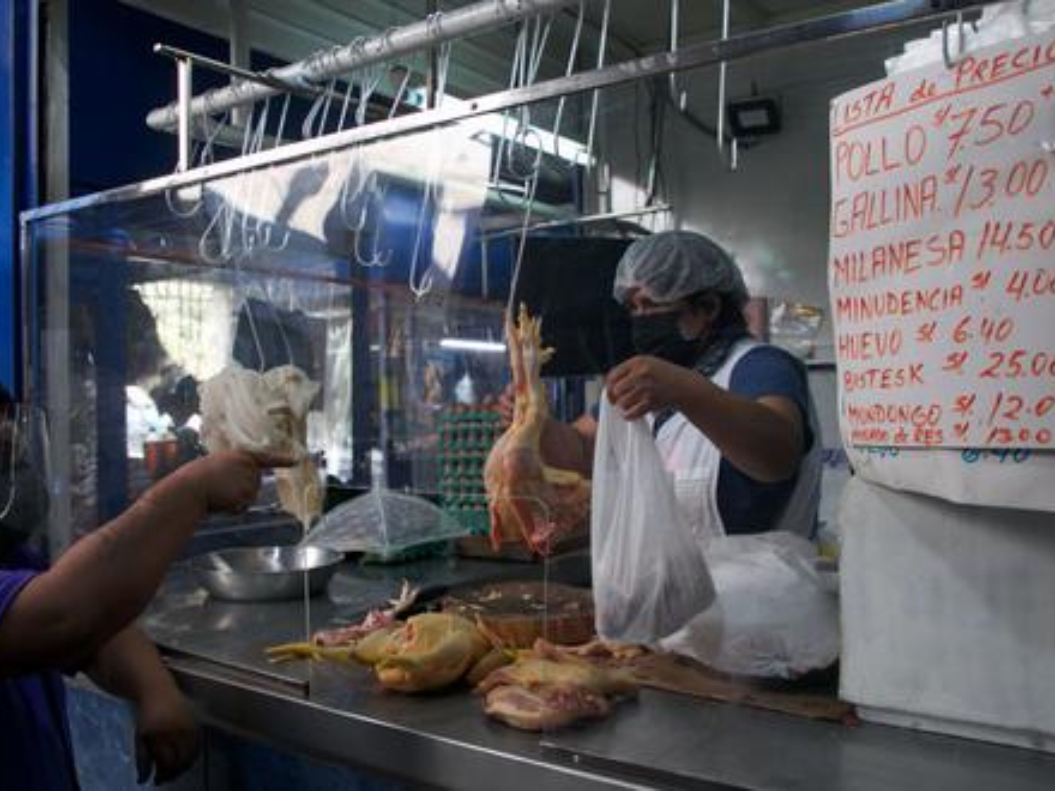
Query: How long is the metal bowl at column 264, row 571?
Result: Approx. 0.31 meters.
Query: How long is the white plastic bag at column 641, row 540?
Result: Approx. 0.36 meters.
Query: How long is the plucked chicken carcass at column 521, row 463?
Result: Approx. 0.42 meters.
